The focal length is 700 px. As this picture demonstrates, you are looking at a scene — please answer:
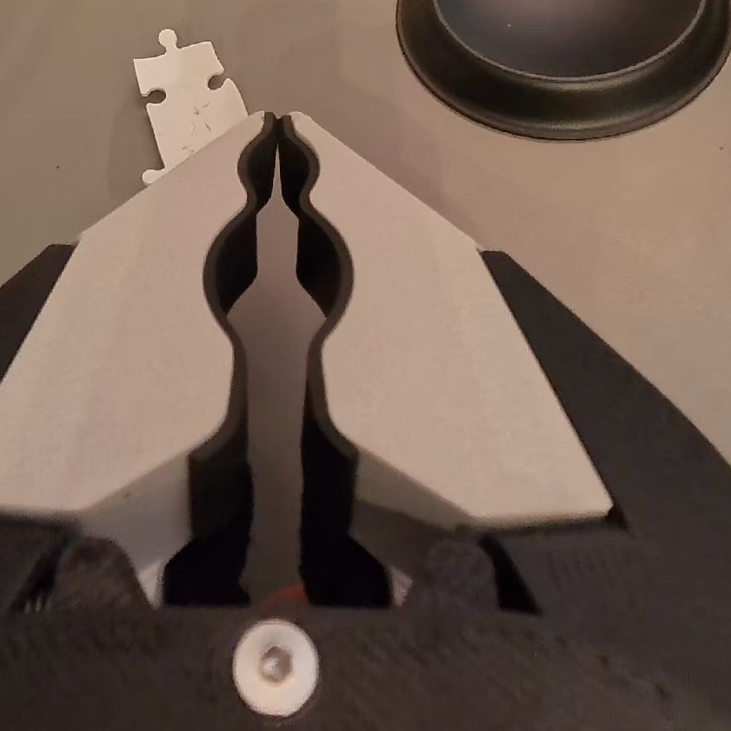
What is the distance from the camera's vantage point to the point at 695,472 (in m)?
0.08

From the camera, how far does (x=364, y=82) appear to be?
191mm

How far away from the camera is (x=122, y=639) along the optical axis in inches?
2.20

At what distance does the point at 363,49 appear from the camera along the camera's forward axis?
0.19 metres

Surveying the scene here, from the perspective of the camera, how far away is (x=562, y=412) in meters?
0.08

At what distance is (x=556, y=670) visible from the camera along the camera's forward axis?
0.194ft

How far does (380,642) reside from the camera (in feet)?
0.19

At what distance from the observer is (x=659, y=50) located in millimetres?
174

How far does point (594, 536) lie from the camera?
0.07 meters
